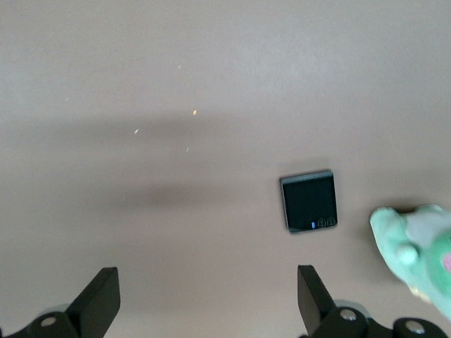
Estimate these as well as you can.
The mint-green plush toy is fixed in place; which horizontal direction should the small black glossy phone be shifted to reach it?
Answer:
right
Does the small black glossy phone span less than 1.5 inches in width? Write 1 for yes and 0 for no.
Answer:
0
